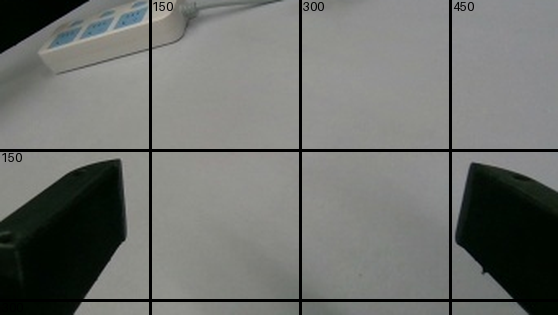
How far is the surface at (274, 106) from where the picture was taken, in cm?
Around 25cm.

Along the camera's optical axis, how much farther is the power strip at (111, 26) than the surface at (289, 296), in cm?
Around 18cm.

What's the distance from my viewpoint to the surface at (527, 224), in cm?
Around 7cm.

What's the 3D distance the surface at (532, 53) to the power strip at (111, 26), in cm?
Around 36cm.

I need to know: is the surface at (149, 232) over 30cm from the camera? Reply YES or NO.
NO.

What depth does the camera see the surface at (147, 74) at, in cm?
Around 33cm.

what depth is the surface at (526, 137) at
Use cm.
Around 19cm.

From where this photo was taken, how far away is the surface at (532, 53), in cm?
Around 22cm.

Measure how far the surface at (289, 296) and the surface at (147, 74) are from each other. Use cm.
Around 25cm.

